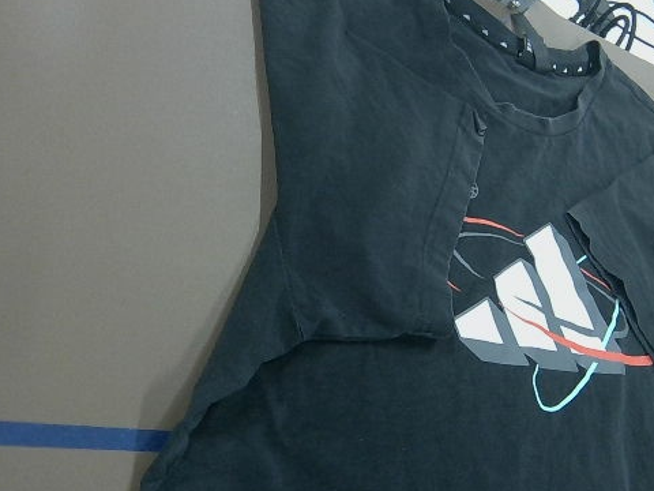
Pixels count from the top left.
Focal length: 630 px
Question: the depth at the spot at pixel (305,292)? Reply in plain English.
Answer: I'd say 14.0 in.

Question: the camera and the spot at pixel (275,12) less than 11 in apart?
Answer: no

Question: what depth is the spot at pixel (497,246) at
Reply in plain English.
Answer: About 17.7 in.

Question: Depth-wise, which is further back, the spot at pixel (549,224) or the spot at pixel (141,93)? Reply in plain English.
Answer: My answer is the spot at pixel (549,224).

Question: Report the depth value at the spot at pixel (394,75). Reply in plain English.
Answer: Maybe 17.9 in.

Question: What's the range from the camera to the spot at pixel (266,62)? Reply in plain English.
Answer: The spot at pixel (266,62) sits about 15.8 in away.

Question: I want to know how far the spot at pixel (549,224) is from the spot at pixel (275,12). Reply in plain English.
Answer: Estimated: 10.0 in.

